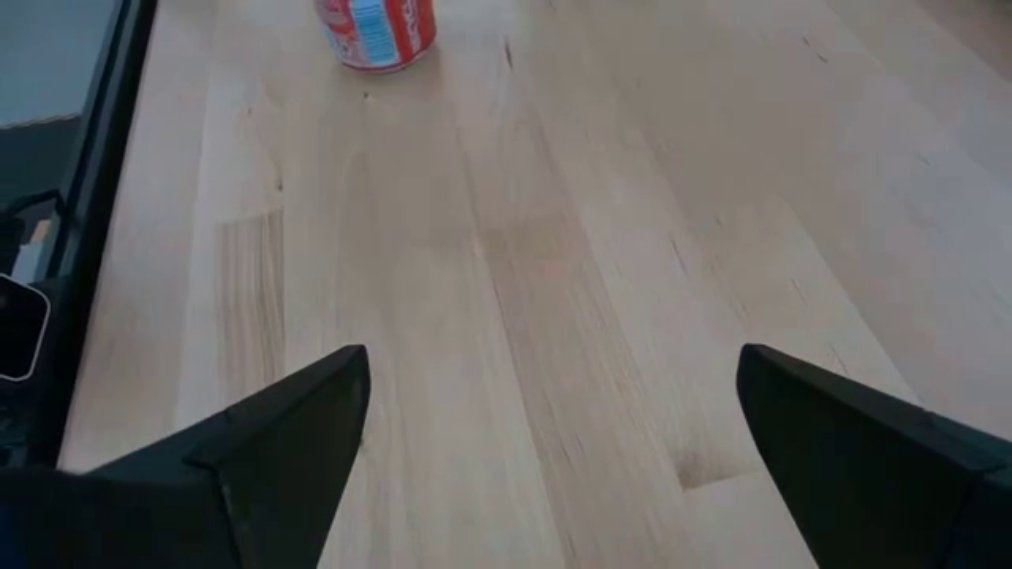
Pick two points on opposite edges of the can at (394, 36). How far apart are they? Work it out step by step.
Actual size ~ 6.1 cm
Edges: (328, 36), (434, 36)
Apparent size = 434 - 328 = 106 px
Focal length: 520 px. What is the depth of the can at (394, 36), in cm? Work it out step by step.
Distance from the camera = focal length * actual size / apparent size = 520 * 6.1 / 106 = 29.9 cm
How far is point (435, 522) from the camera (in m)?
0.184
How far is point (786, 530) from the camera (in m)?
0.173
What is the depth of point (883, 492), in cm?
7.2
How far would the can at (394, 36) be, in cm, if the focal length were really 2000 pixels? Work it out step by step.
Distance from the camera = focal length * actual size / apparent size = 2000 * 6.1 / 106 = 115.1 cm
